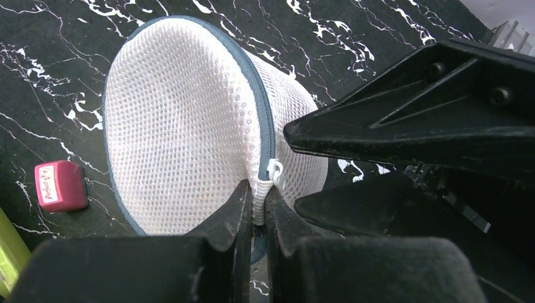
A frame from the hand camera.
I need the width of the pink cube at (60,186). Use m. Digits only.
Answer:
0.043
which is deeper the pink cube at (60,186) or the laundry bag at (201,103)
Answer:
pink cube
